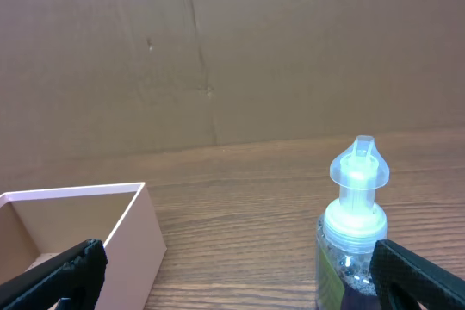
left or right the box seen at x=33, y=223 = left
depth of the box seen at x=33, y=223 (meters) = 0.364
